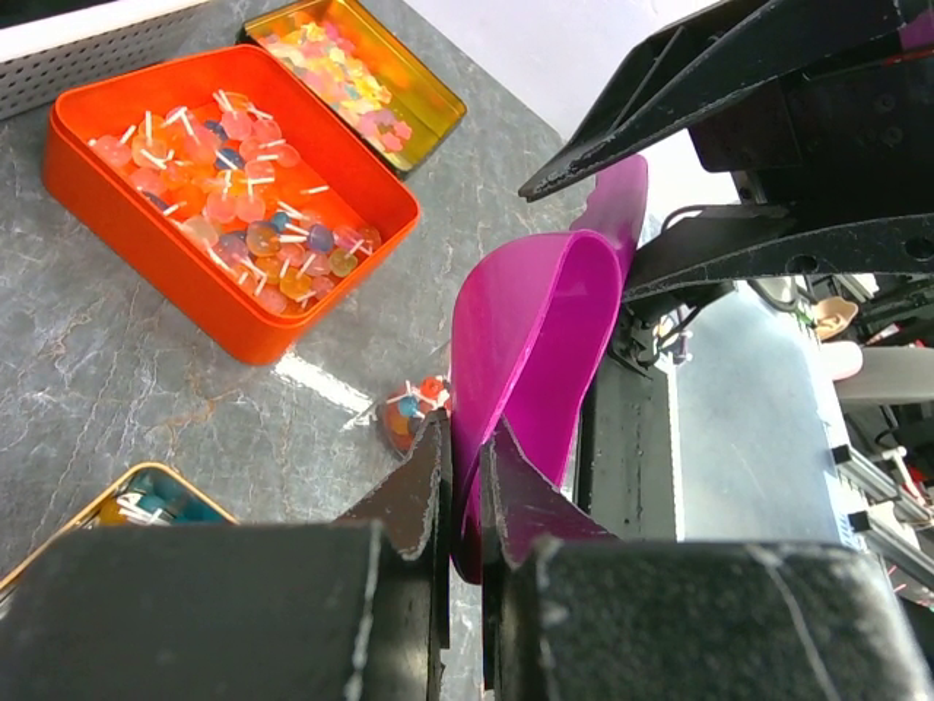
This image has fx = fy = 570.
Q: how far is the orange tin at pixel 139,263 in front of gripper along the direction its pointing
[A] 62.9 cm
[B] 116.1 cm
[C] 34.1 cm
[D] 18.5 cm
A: [D]
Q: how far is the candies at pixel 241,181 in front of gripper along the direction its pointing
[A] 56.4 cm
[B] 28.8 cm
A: [B]
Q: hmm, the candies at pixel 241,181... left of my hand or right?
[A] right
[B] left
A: [B]
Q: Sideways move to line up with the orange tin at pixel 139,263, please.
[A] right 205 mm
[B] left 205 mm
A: [B]
